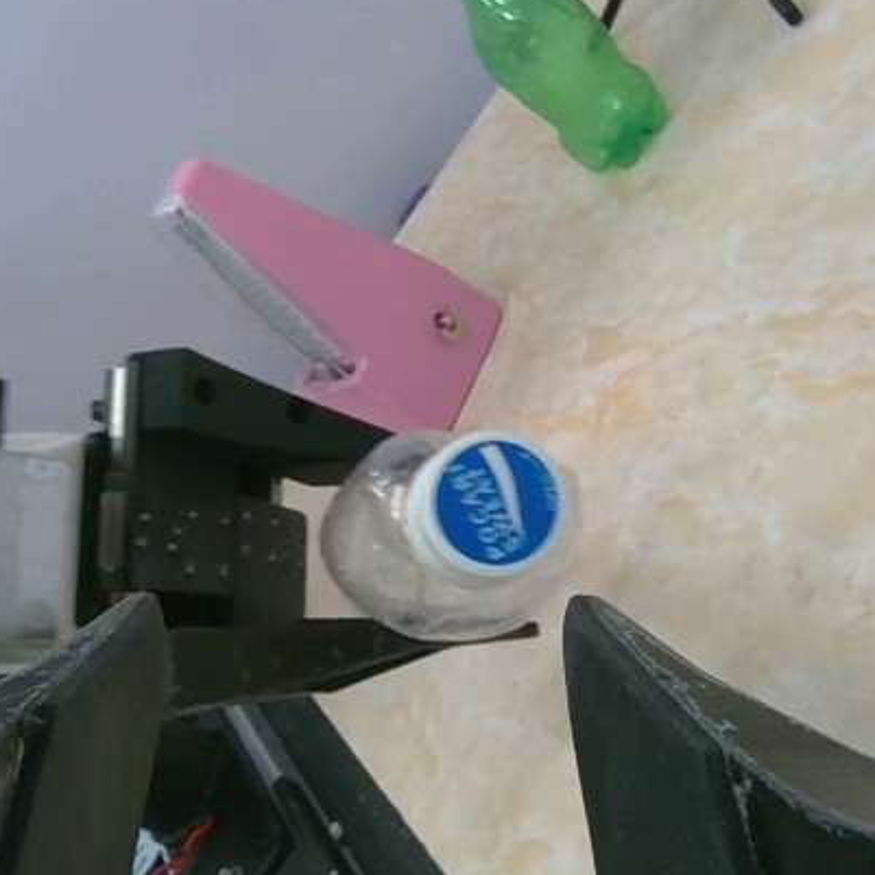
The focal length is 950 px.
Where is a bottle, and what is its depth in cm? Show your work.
Position in the image: (548, 51)
Edges: (504, 87), (586, 6)
Span in the image = √((586 - 504)² + (87 - 6)²) = 115 px
Actual span ≈ 5.9 cm
Depth = focal length · actual span / span in the image = 950 · 5.9 / 115 = 48.7 cm
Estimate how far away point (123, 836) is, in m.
0.121
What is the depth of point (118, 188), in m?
0.732
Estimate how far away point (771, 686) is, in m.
0.318
